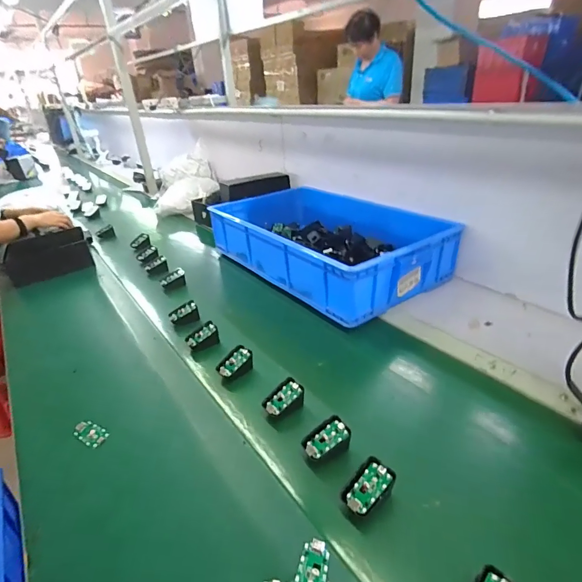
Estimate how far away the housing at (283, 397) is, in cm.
62.4
